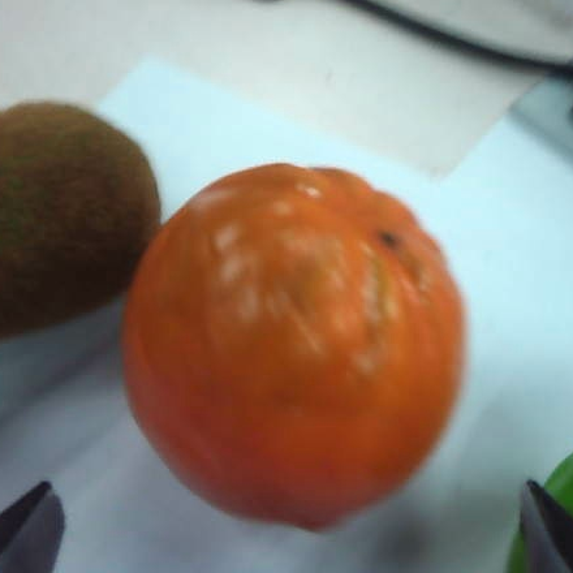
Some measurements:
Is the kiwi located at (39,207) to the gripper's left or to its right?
left

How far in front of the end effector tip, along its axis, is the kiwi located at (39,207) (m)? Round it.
0.06

